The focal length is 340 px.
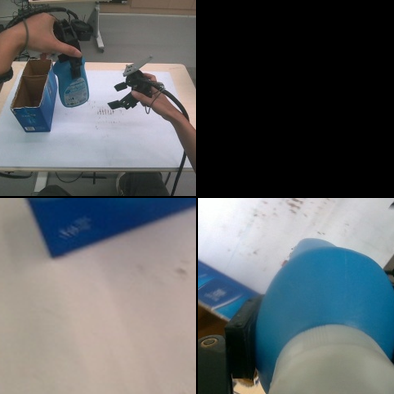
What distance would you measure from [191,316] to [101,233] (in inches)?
5.48

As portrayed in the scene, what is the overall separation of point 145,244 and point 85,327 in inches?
4.76

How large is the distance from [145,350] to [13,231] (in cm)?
23.2

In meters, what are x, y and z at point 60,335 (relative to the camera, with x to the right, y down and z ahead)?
(-0.036, 0.038, 0.329)

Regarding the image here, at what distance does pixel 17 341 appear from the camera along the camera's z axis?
1.090 ft

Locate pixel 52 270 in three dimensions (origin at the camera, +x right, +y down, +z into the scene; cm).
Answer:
(-5.0, -2.7, 38.1)

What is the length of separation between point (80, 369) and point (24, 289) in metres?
0.118

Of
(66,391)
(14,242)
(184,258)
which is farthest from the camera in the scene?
(14,242)

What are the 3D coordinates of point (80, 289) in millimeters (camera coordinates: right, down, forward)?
(-18, -6, 358)

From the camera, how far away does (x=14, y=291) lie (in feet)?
1.219

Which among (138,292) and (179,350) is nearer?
(179,350)

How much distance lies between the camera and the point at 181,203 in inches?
15.32

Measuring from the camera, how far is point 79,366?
305 millimetres

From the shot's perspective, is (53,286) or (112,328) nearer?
(112,328)

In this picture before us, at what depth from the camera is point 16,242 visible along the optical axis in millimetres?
417

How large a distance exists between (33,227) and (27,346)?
0.551 feet

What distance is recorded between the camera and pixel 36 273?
381mm

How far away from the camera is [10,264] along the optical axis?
396 mm

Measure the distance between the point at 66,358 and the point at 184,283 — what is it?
13.8cm

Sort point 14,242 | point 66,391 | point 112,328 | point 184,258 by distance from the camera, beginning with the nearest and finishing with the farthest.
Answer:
point 66,391 → point 112,328 → point 184,258 → point 14,242

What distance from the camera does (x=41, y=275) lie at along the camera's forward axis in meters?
0.379

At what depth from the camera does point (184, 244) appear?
0.372 metres

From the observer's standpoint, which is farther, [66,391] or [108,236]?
[108,236]
